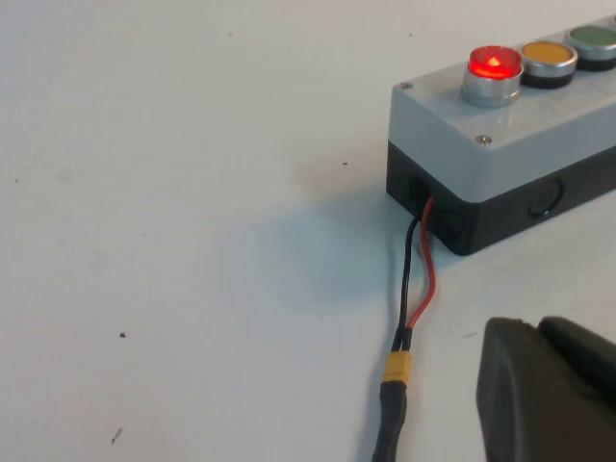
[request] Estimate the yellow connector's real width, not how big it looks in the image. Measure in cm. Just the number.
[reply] 1.0
